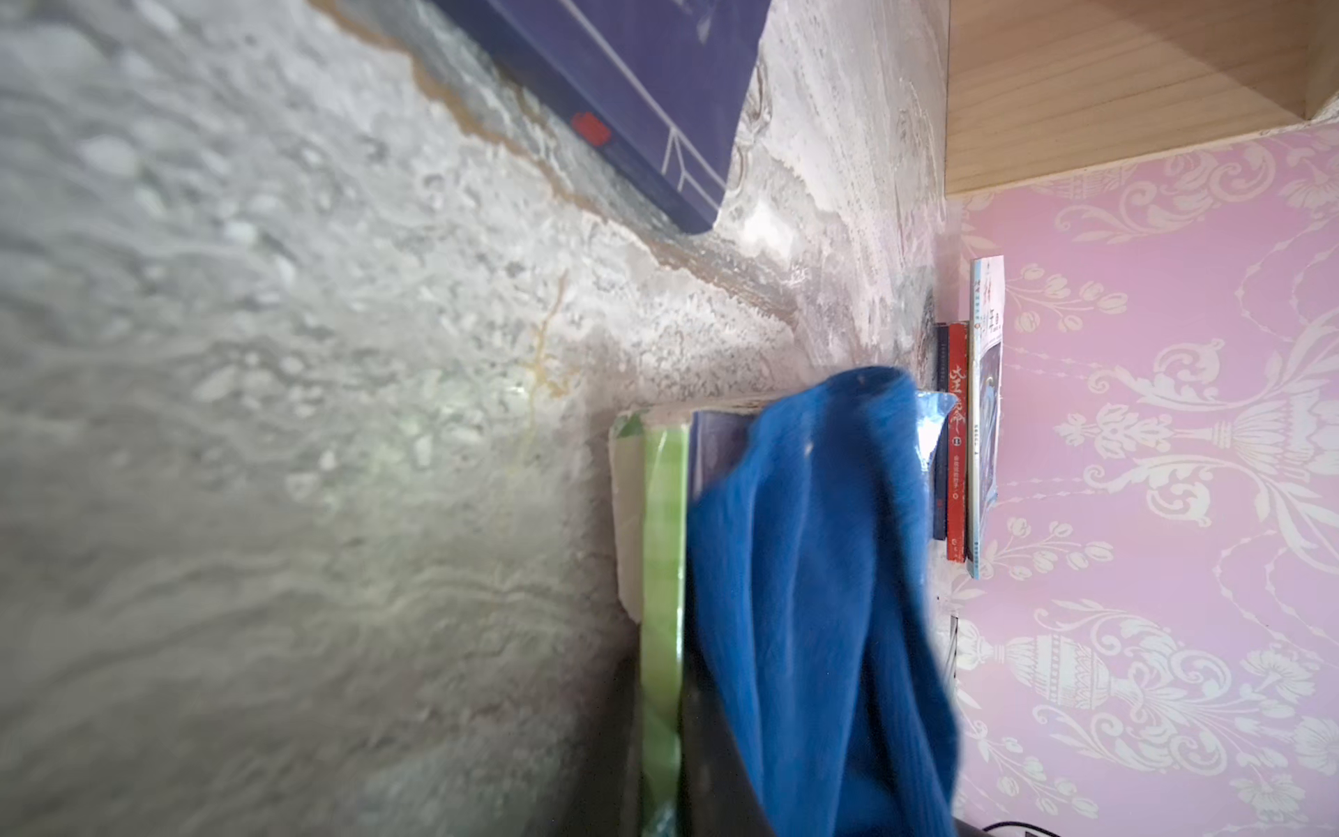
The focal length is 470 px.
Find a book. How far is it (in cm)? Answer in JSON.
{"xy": [983, 367], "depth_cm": 42.7}
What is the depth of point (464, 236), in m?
0.067
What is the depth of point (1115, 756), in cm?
54.4
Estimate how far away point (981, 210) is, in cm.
57.5
